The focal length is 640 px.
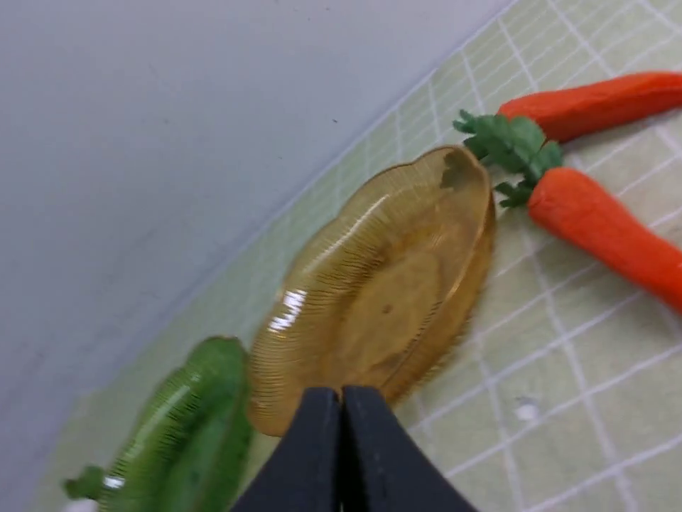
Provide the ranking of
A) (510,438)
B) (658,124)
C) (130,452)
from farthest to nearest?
(130,452) > (658,124) > (510,438)

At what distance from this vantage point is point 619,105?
40.3 centimetres

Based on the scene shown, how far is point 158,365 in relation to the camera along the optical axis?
887 millimetres

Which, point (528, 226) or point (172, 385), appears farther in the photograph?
point (172, 385)

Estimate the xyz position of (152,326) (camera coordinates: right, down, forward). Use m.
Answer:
(-0.303, 0.113, 1.026)

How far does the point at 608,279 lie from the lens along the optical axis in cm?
34.2

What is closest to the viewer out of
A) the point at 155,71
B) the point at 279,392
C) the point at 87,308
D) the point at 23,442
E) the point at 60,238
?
the point at 279,392

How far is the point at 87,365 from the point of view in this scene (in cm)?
108.5

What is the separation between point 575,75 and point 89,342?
33.75 inches

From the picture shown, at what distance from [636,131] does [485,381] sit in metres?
0.182

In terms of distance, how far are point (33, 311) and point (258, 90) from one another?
53.8 centimetres

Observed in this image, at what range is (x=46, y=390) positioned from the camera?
3.692ft

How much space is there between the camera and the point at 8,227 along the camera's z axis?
925mm

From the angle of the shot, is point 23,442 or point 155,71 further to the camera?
point 23,442

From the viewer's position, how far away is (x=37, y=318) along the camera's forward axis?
1.027m

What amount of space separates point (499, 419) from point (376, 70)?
0.534 meters

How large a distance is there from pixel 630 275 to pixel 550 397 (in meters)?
0.070

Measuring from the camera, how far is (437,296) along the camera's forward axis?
0.449 meters

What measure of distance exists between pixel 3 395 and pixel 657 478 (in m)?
1.152

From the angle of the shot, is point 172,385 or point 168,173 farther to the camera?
point 168,173

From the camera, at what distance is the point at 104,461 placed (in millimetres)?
821

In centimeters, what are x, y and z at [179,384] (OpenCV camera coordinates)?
(-16.3, 13.0, 64.4)

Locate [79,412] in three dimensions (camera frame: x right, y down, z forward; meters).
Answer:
(-0.446, 0.267, 1.085)
